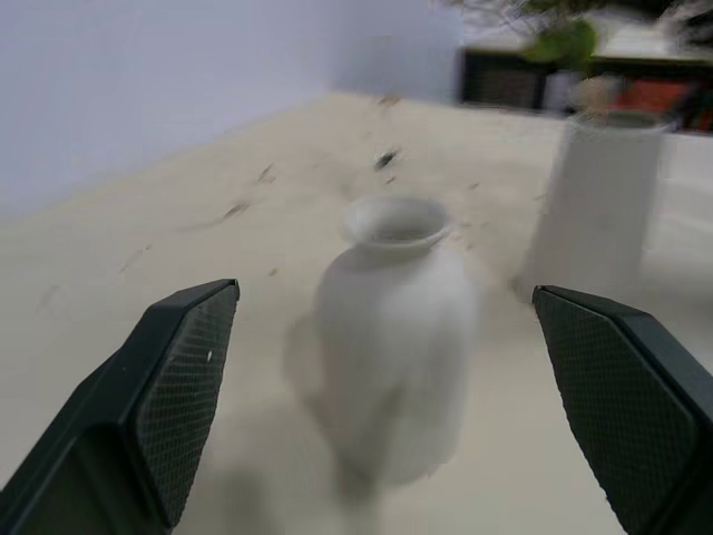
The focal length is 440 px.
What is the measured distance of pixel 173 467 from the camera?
0.222 feet

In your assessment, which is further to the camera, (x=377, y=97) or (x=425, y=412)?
(x=377, y=97)

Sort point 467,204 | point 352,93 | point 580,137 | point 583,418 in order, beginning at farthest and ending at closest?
point 352,93
point 467,204
point 580,137
point 583,418

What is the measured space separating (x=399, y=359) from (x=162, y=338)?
12.7 centimetres

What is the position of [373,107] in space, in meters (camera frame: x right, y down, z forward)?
(0.032, -0.305, 0.827)

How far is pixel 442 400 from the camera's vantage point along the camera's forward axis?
0.201 m

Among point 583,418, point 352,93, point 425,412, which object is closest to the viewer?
point 583,418

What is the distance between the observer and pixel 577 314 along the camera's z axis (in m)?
0.085

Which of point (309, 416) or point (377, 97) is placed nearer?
point (309, 416)

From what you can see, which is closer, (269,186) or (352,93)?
(269,186)

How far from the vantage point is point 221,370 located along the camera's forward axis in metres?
0.091

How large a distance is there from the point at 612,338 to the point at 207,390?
72 millimetres

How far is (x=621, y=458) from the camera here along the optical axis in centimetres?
7.1

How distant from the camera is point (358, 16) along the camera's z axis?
32.19 inches

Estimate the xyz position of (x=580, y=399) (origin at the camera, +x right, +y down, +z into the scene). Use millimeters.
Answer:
(43, 25, 83)

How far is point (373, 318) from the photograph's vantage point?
18.0 centimetres

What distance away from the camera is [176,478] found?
6.9 centimetres

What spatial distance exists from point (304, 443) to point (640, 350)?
20.5cm

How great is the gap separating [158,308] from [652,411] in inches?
3.20

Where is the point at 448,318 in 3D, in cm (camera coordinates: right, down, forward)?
(3.8, 2.0, 18.0)

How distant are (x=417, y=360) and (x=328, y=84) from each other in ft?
2.471

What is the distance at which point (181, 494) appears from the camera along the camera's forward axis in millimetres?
71

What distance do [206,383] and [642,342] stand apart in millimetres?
75
